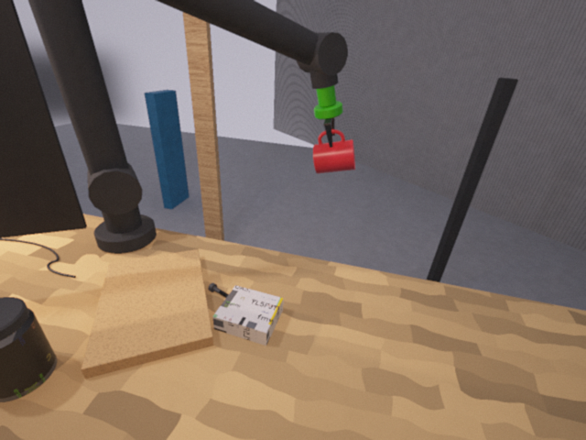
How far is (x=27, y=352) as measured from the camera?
33.1 centimetres

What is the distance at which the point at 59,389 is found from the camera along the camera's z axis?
0.356m

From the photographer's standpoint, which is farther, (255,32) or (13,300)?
(255,32)

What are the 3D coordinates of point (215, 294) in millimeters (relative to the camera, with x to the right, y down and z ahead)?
(-134, 129, 510)

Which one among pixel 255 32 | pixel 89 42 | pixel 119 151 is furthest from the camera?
pixel 255 32

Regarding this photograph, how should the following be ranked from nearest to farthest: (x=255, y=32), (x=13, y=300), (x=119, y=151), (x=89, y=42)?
(x=13, y=300)
(x=89, y=42)
(x=119, y=151)
(x=255, y=32)

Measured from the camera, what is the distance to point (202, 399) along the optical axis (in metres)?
0.356

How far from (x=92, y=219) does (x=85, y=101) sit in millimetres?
333

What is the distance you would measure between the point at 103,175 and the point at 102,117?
0.320 feet

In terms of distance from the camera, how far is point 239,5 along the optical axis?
53.5 cm

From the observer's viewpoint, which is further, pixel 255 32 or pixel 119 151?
pixel 255 32

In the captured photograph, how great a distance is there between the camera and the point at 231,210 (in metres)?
2.605

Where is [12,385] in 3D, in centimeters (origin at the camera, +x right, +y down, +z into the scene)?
(-31.4, 18.5, 32.8)

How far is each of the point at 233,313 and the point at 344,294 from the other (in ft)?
0.666

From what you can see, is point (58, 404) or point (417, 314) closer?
point (58, 404)

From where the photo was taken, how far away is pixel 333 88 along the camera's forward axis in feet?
2.408

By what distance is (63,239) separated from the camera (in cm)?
62.5

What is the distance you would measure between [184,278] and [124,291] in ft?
0.301

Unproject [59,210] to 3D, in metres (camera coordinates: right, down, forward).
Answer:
(-0.336, -0.014, 0.424)

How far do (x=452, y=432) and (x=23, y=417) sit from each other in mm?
486

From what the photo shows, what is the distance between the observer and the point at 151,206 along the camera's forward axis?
2.579 meters

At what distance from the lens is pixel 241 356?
0.409 metres

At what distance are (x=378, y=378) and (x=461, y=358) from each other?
13.4 centimetres
